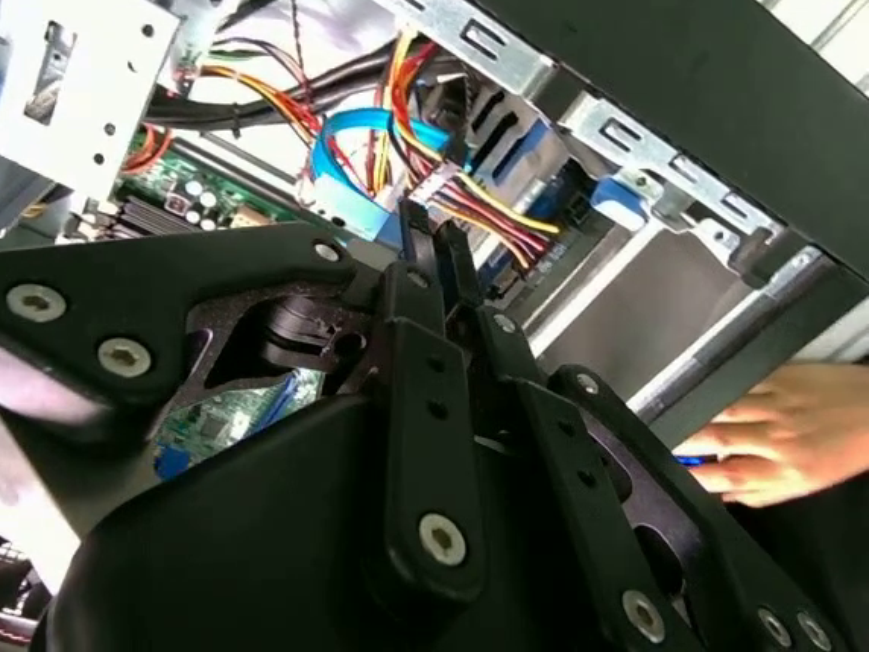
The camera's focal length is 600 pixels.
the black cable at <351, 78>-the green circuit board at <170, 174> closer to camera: the black cable
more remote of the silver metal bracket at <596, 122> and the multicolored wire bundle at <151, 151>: the multicolored wire bundle
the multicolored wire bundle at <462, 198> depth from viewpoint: 18.1cm
